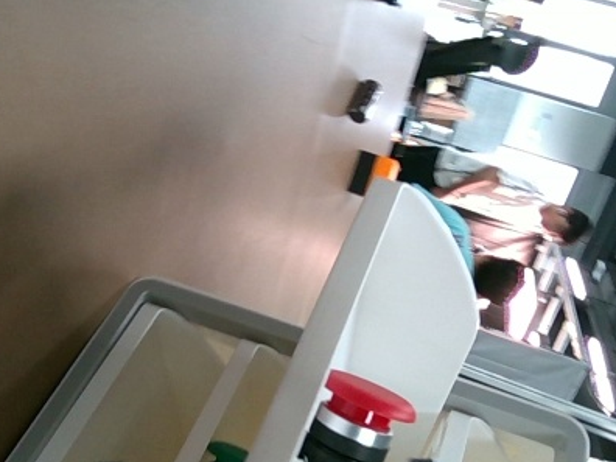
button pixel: (341, 459)
